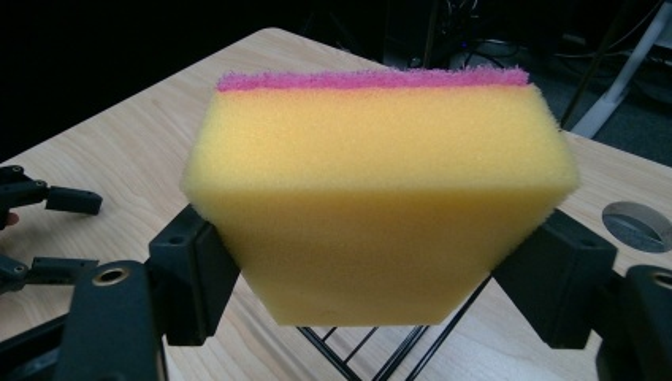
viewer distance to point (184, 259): 0.065 metres
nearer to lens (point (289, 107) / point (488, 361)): point (289, 107)
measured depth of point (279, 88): 0.063 metres
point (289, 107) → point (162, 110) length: 0.448 metres
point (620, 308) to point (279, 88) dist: 0.074 metres
